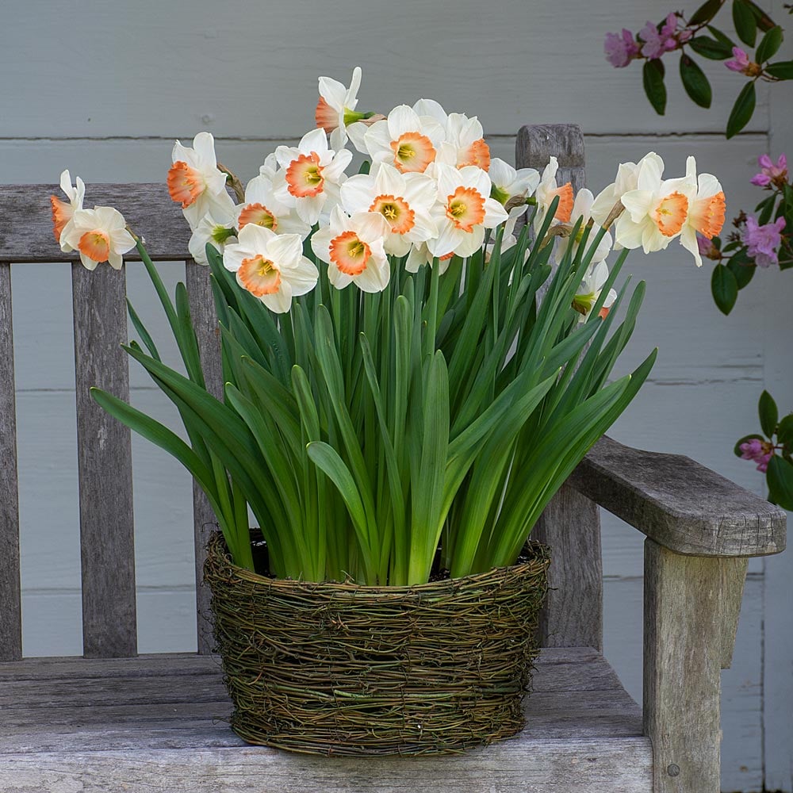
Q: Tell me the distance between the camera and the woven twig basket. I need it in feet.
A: approx. 4.8 ft
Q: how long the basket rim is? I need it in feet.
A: approx. 1.1 ft
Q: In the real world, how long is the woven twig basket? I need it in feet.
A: approx. 1.0 ft
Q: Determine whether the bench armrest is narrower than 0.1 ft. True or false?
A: false
